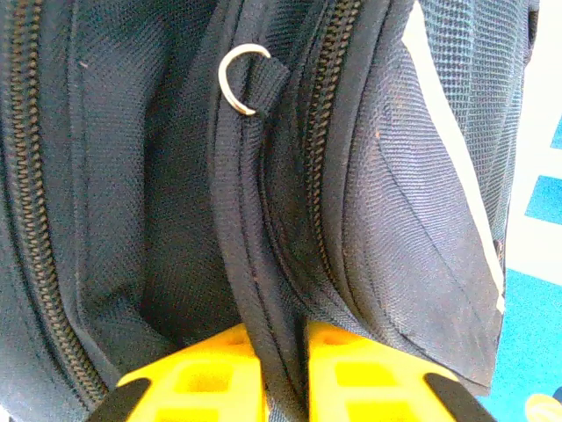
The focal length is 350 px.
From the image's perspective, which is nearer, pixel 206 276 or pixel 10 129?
pixel 10 129

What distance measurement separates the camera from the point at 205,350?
7.4 cm

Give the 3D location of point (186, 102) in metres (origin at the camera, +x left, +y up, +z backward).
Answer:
(0.024, 0.027, -0.087)

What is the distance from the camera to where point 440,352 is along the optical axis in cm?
13.0

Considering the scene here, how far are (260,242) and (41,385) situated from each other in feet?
0.255

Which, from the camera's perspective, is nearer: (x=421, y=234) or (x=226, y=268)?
(x=226, y=268)

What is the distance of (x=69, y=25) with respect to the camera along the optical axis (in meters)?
0.069

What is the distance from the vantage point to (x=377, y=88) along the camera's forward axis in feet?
0.227

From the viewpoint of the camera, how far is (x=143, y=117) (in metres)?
0.086

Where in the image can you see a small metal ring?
[243, 80]

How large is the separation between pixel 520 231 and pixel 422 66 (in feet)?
2.530

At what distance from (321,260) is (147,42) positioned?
0.067 meters

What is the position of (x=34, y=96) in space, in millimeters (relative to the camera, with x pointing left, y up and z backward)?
(50, 23, -69)

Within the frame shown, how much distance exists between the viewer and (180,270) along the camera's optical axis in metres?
0.097

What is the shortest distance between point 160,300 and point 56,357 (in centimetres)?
2.9

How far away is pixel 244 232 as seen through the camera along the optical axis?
0.243 ft

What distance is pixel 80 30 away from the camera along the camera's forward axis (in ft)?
0.233
